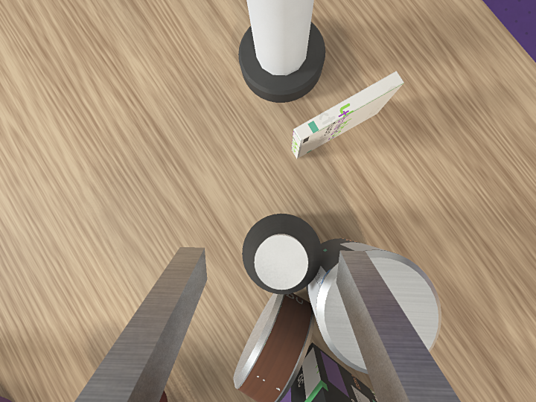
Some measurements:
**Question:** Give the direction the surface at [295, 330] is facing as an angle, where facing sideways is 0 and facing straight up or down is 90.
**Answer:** 48°

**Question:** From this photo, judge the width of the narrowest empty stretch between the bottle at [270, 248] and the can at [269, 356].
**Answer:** 0.8 centimeters

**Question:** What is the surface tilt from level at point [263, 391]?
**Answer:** 25°

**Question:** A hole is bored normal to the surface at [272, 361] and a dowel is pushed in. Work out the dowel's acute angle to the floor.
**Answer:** 83°

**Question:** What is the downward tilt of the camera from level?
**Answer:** 84°

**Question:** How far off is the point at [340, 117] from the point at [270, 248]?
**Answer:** 12.9 centimeters

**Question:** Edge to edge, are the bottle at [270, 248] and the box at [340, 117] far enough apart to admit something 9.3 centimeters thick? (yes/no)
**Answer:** No

